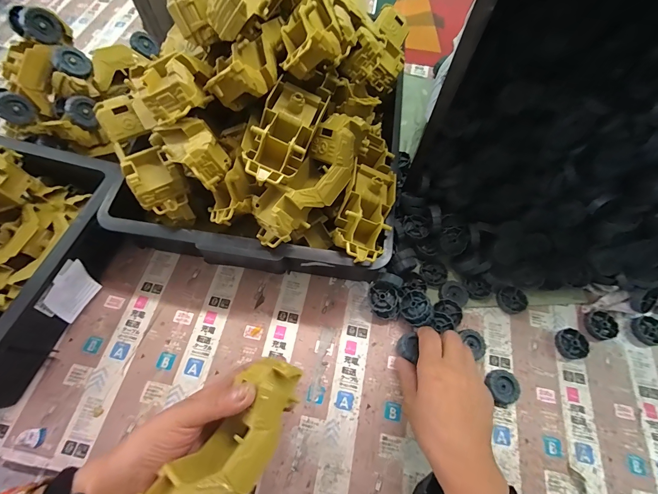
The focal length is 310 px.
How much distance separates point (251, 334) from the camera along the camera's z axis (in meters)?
0.40

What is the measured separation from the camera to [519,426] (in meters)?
0.37

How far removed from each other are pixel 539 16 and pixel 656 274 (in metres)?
0.36

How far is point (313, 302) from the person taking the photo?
42.5 cm

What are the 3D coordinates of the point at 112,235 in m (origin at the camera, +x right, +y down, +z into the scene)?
(-0.291, -0.015, 0.412)

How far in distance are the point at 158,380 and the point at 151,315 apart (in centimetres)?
8.3

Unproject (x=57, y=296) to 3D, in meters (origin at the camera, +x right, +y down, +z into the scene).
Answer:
(-0.312, 0.057, 0.351)

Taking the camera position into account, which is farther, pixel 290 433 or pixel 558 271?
pixel 558 271

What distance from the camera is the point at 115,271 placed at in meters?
0.43

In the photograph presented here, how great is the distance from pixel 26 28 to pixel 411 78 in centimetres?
61.7

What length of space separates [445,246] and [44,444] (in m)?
0.54

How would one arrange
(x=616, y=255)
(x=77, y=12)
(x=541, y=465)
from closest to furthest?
(x=541, y=465) < (x=616, y=255) < (x=77, y=12)

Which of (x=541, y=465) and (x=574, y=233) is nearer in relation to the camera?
(x=541, y=465)

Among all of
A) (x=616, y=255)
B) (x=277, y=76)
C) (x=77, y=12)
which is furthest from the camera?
(x=77, y=12)

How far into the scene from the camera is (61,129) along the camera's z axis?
16.07 inches

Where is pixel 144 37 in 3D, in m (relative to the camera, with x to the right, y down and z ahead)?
(-0.286, -0.324, 0.475)

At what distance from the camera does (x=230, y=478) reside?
0.793 feet

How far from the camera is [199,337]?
39.8 centimetres

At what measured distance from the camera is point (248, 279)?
434 millimetres

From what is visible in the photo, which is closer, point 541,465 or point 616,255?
point 541,465

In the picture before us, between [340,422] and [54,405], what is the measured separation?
336 mm

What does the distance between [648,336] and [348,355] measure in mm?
405

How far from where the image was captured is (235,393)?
0.27 m
